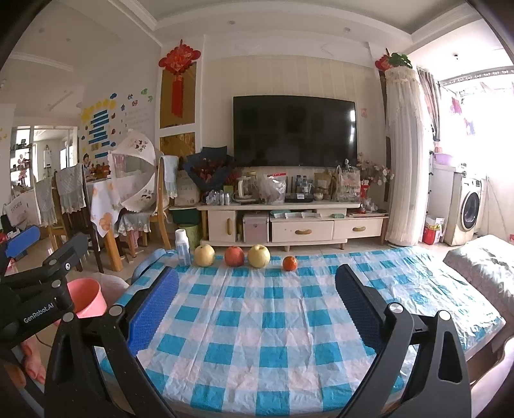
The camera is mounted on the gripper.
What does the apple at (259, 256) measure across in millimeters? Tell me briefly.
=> About 82 millimeters.
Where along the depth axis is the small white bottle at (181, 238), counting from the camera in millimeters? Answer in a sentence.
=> That's 661 millimeters.
